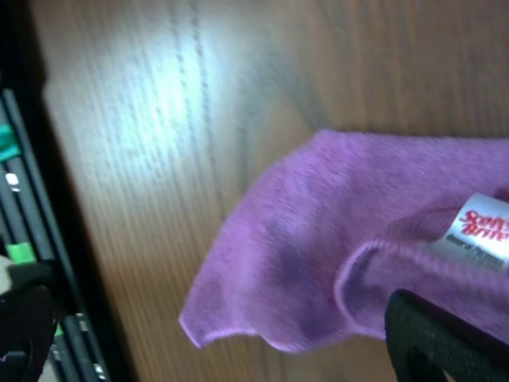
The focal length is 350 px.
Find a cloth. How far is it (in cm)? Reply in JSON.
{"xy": [318, 249], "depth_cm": 19.6}
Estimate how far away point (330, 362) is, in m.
0.216
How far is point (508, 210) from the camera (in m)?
0.150
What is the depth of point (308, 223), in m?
0.195
